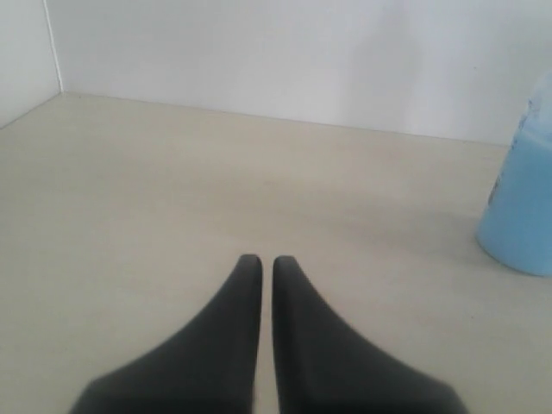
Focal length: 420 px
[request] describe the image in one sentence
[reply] A dark two-fingered gripper points out over a mostly bare light tan surface, with a light blue object partly in view at the right edge and a white wall behind.
[request] Given the point at pixel (520, 203) and pixel (540, 366), return the one closer to the camera. Reply in plain English.
[reply] I'd say pixel (540, 366).
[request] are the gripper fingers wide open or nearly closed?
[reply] They're nearly closed, with just a narrow gap between them.
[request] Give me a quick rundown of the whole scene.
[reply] The view looks across a light tan, mostly empty surface toward a plain white wall. A light blue object with a rounded base is cut off by the right edge of the frame. Two dark gripper fingers come up from the bottom centre.
